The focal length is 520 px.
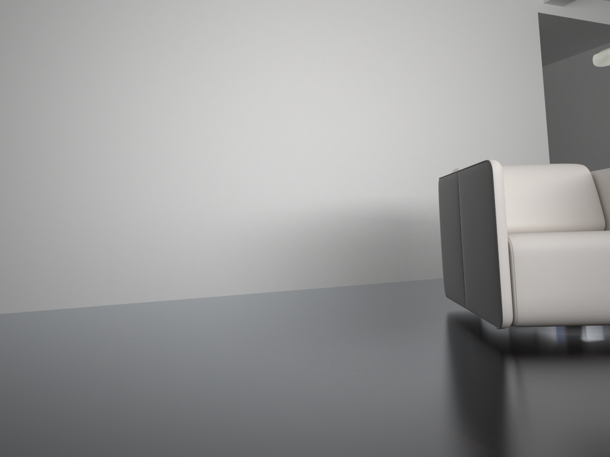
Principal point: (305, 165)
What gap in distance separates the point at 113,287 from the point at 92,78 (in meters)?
1.26

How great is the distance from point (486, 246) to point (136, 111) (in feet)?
7.38

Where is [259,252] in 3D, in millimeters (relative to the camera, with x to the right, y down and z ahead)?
(-300, 573, 3452)

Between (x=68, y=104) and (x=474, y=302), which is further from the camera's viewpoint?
(x=68, y=104)

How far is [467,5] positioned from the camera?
4383 mm

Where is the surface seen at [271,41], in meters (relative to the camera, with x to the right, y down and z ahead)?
(-0.23, -0.86, 3.66)

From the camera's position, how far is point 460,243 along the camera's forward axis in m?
2.34

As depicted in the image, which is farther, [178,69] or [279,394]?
[178,69]

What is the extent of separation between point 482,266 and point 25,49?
2.74 m

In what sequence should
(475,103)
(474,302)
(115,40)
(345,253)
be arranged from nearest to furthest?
(474,302)
(115,40)
(345,253)
(475,103)

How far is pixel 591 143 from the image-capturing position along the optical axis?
575 centimetres

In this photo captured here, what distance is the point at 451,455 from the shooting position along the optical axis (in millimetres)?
988

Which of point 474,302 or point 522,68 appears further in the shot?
point 522,68

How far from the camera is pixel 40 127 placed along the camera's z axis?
3032mm

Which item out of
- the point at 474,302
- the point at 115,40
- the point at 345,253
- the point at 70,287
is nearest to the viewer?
the point at 474,302

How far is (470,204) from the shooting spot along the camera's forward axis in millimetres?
2142

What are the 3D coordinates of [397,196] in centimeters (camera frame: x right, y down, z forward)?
(69, 23, 391)

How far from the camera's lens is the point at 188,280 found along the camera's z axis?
326 centimetres

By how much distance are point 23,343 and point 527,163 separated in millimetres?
3884

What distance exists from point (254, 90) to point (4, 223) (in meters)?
1.70

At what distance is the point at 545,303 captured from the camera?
183 cm

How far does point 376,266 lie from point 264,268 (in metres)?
0.85

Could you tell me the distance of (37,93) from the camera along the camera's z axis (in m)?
3.05
